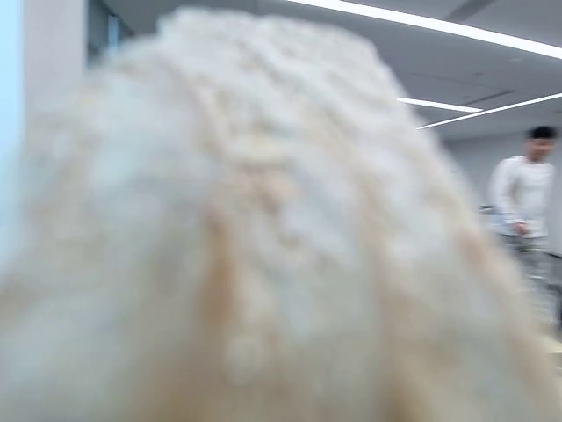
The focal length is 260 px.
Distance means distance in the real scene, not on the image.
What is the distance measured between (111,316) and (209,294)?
1.5 cm

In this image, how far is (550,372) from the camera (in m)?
0.043

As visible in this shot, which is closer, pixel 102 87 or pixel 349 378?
pixel 349 378

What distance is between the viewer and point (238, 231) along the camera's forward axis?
4.5 cm

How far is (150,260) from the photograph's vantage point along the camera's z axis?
0.143 ft

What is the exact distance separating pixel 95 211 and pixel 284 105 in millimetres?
42

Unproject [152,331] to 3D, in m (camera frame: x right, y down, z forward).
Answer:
(-0.021, 0.019, 0.045)

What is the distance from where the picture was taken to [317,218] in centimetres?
4.5

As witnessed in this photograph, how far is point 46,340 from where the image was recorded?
0.192ft

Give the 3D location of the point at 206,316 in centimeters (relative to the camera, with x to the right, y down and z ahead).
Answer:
(-1.1, 1.5, 4.0)

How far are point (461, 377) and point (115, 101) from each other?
0.083 meters

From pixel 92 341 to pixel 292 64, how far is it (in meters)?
0.079

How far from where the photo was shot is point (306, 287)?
4.1 cm

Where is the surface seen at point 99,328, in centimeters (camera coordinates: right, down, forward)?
(-3.1, 1.9, 4.6)

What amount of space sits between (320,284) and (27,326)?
68 millimetres

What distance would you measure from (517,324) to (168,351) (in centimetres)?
6.6

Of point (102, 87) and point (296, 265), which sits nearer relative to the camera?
point (296, 265)

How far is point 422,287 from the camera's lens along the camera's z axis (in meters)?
0.042

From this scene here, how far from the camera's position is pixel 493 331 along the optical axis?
42 millimetres

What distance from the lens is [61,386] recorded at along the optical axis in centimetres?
5.5
